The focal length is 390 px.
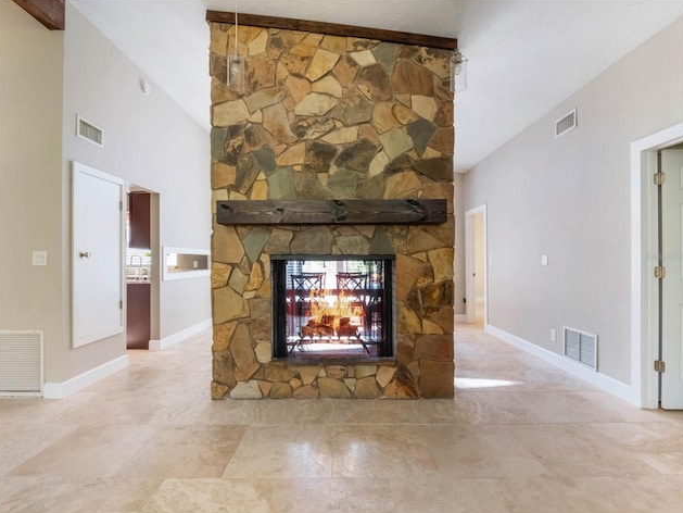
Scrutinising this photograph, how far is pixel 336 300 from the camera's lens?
3307 mm

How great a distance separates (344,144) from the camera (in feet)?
10.1

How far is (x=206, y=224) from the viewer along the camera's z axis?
20.9ft

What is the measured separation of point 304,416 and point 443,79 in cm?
278

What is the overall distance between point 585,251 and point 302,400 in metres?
2.87

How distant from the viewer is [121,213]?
3982 mm

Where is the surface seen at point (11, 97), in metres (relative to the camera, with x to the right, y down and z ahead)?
(-2.70, -1.30, 3.17)

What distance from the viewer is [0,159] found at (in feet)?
10.4

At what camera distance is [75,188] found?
328cm

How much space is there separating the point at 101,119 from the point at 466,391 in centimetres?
412

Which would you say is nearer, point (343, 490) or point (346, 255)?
point (343, 490)

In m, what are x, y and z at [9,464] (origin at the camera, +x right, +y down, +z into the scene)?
(-1.78, 1.11, 2.07)

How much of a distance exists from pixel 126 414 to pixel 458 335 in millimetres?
4444

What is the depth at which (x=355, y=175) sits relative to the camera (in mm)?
3073

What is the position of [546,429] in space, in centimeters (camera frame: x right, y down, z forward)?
(133, 112, 252)

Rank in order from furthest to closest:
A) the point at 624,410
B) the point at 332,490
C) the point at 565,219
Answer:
1. the point at 565,219
2. the point at 624,410
3. the point at 332,490

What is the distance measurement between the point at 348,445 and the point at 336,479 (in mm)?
368

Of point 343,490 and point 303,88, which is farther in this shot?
point 303,88

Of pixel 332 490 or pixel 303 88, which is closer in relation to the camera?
pixel 332 490

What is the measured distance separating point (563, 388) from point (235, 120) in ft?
11.6

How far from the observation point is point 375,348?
323 centimetres

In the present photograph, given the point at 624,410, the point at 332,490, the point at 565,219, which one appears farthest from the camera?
the point at 565,219

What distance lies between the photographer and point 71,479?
1936 mm
